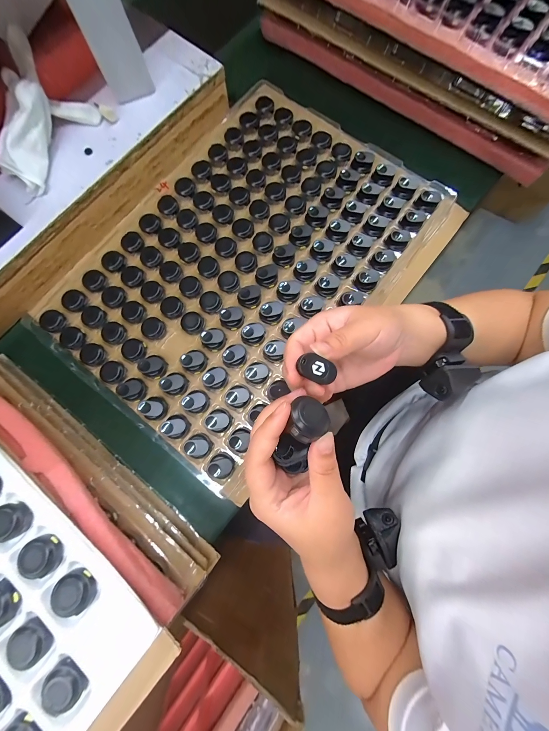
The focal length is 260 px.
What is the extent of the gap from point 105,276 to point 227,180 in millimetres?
219

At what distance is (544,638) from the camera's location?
0.143 meters

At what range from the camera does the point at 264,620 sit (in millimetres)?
460

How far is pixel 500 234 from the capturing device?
114.6 cm

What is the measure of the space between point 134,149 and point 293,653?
819mm

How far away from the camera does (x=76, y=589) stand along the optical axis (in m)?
0.206

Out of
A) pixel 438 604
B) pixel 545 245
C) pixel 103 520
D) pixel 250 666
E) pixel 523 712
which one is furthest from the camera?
pixel 545 245

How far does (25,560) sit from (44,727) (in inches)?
4.46

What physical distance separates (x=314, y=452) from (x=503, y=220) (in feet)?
5.037

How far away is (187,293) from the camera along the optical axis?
0.342 m

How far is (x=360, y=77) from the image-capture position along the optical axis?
387mm

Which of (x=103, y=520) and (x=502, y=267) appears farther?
(x=502, y=267)

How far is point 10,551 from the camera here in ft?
0.706

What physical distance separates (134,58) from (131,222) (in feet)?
0.582

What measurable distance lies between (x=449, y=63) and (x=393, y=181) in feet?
0.435

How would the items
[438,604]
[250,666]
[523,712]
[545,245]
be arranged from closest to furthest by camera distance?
1. [523,712]
2. [438,604]
3. [250,666]
4. [545,245]

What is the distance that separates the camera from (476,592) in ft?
0.581

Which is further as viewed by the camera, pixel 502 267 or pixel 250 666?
pixel 502 267

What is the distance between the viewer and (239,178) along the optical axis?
372 millimetres

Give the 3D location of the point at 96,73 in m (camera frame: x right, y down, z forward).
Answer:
(-0.218, -0.358, 0.313)

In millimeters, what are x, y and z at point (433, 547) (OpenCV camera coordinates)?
(130, 149, 209)

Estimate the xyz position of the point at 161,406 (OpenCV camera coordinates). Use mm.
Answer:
(-136, 50, 309)

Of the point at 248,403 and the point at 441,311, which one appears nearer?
the point at 441,311
